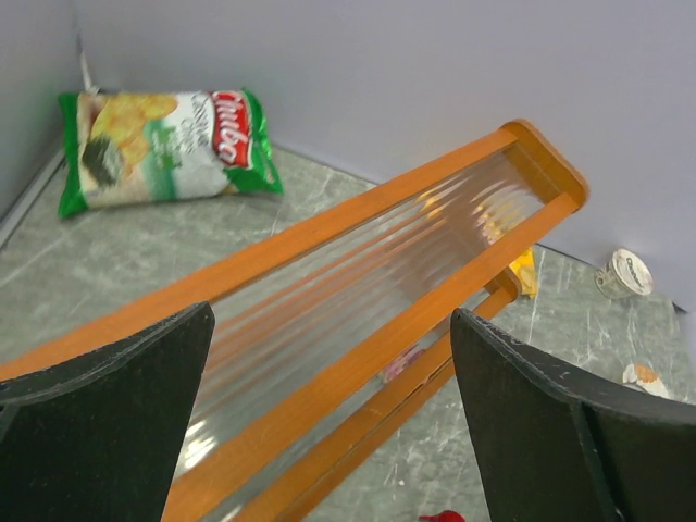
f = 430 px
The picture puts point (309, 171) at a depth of 69.5 centimeters.
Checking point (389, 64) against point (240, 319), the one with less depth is point (240, 319).
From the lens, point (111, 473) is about 8.8 centimeters away.
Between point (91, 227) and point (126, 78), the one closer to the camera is point (91, 227).
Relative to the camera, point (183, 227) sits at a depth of 56.6 centimeters.
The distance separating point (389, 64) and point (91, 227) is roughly 43.4 centimeters.
